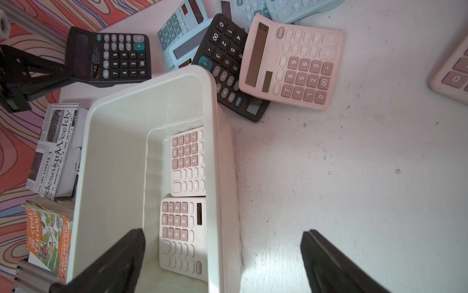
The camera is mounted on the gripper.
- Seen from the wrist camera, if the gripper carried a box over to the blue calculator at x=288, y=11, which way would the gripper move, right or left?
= right
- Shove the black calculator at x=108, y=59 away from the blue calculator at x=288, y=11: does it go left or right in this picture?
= left
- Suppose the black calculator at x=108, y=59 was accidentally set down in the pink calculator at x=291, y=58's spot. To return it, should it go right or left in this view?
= left
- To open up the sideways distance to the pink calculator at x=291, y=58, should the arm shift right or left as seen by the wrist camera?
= left
